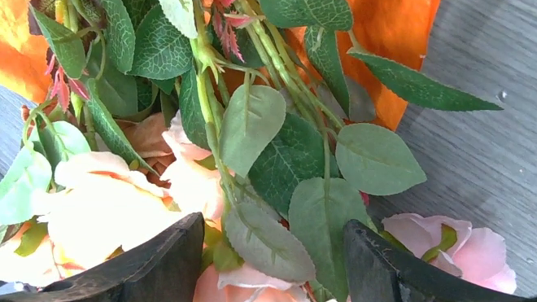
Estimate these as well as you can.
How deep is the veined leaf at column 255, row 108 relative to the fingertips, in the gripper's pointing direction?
2.2 centimetres in the pointing direction.
